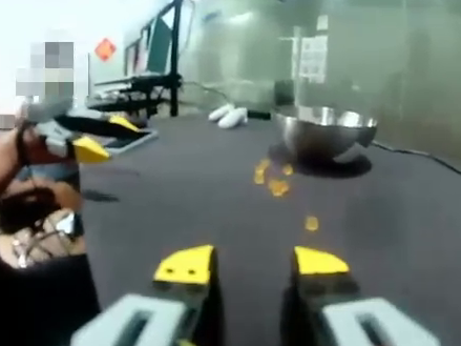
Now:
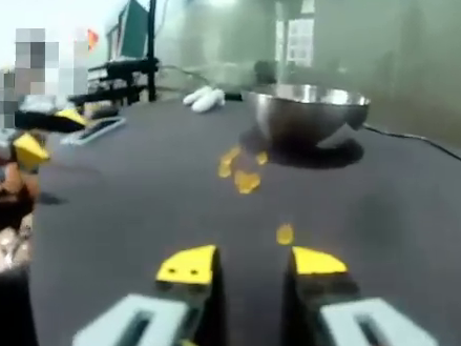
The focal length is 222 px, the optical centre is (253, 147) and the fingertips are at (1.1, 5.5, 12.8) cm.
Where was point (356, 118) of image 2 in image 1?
[366, 137]
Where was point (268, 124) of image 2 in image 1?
[293, 142]
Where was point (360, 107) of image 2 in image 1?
[369, 129]
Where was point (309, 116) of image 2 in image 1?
[327, 136]
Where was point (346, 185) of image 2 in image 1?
[356, 194]
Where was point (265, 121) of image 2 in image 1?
[290, 140]
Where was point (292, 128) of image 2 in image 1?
[313, 146]
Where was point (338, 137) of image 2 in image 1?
[351, 153]
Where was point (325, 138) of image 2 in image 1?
[340, 153]
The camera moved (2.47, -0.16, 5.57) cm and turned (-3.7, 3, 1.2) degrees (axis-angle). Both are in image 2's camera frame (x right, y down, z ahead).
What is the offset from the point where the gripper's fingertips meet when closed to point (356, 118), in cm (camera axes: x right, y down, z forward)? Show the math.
In image 1: (366, 137)
Lens distortion: too large to triangulate
Depth by eye ≈ 25.5 cm
Right of the camera ≈ 12.9 cm
Down from the camera ≈ -3.7 cm
Offset = (right, down, depth) - fingertips = (12.9, -3.7, 25.5) - (1.1, 5.5, 12.8) = (11.8, -9.2, 12.7) cm
Would the fingertips close on that exact spot? no
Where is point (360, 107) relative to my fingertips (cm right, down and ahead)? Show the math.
In image 1: (369, 129)
Lens distortion: too large to triangulate
Depth by eye ≈ 24.8 cm
Right of the camera ≈ 13.2 cm
Down from the camera ≈ -4.9 cm
Offset = (right, down, depth) - fingertips = (13.2, -4.9, 24.8) - (1.1, 5.5, 12.8) = (12.1, -10.4, 12.0) cm
Would the fingertips close on that exact spot? no
